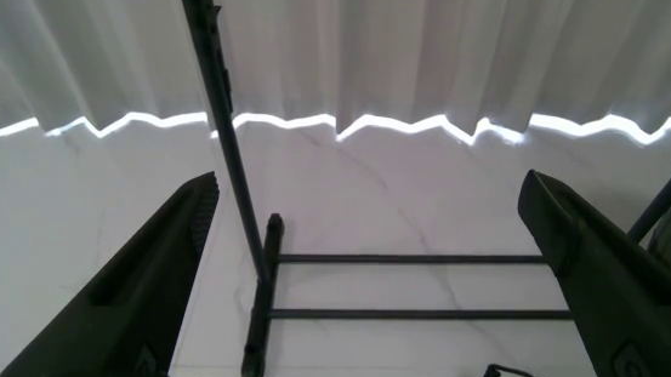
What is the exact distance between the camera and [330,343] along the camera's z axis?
788mm

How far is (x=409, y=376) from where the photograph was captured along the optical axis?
0.74 m

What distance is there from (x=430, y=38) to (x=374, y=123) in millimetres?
316

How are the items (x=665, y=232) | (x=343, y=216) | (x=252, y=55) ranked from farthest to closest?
1. (x=252, y=55)
2. (x=343, y=216)
3. (x=665, y=232)

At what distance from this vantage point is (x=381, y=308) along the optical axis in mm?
844

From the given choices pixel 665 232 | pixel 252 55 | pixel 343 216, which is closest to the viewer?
pixel 665 232

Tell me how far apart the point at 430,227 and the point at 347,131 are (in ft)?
1.49

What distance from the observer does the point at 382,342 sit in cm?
78.8

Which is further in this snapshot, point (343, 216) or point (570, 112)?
point (570, 112)

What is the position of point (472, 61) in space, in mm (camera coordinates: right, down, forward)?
(405, -376, 1158)

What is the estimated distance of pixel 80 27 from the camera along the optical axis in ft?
3.70

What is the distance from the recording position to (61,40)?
1.14 metres

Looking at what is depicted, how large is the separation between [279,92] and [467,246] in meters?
0.75

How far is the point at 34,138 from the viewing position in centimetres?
128.8

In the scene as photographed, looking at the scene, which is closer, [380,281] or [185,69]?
[380,281]

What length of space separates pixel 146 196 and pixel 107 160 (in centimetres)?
23.5

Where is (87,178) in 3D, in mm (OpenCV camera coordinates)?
(-730, -28, 1155)

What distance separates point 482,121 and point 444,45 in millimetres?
296

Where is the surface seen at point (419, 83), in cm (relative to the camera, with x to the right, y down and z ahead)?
(26.2, -32.8, 122.6)

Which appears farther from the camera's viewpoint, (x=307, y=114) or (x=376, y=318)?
(x=307, y=114)

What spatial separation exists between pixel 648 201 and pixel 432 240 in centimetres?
63.1

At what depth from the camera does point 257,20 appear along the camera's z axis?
3.692ft

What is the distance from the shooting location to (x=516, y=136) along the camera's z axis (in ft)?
4.20
